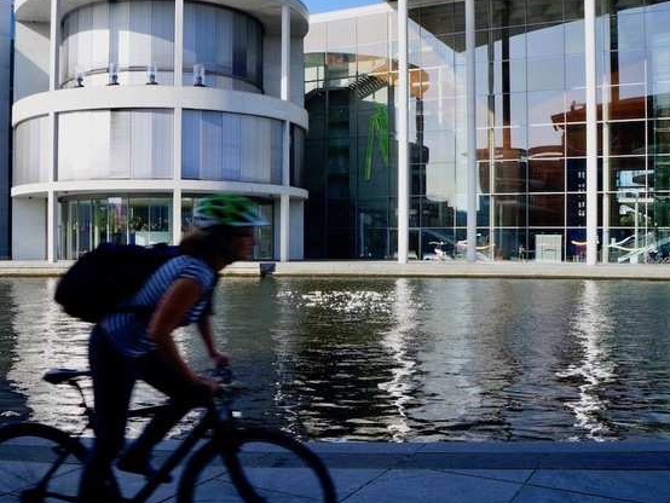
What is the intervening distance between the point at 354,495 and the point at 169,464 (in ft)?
4.88

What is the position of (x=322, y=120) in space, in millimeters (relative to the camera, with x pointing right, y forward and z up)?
(-799, 52583, 8202)

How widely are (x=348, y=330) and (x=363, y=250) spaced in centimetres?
3596

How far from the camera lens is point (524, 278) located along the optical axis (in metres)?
32.3

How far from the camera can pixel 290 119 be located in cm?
4540

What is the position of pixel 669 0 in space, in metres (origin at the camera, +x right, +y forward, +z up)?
(16.65, 42.51, 12.50)

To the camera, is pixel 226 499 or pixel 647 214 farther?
pixel 647 214

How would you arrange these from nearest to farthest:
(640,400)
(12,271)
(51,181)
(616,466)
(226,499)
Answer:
(226,499) → (616,466) → (640,400) → (12,271) → (51,181)

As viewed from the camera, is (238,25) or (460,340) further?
(238,25)

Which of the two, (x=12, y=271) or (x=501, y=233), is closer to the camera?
(x=12, y=271)

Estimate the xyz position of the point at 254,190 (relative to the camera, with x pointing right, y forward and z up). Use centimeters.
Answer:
(-414, 4321, 315)

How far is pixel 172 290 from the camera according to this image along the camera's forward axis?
361cm

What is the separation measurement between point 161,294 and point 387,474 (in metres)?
2.31

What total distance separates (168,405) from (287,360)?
291 inches

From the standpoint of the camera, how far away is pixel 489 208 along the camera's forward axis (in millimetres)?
44926

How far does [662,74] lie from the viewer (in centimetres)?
4239

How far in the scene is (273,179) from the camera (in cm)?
4474

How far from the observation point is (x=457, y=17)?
46.6 m

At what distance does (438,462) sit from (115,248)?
113 inches

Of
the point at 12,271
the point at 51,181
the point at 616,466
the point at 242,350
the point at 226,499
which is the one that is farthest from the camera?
the point at 51,181

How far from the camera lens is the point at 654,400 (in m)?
8.66

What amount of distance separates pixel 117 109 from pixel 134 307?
129 ft

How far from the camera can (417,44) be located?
47.1 meters
